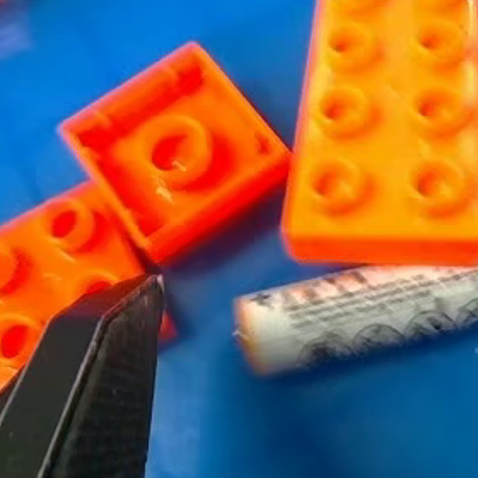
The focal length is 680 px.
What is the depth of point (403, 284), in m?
0.110
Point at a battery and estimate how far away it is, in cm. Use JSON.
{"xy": [383, 304], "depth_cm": 10.9}
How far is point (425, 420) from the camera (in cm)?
11.0
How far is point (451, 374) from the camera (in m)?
0.112
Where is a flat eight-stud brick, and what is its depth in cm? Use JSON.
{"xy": [390, 110], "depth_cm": 11.8}
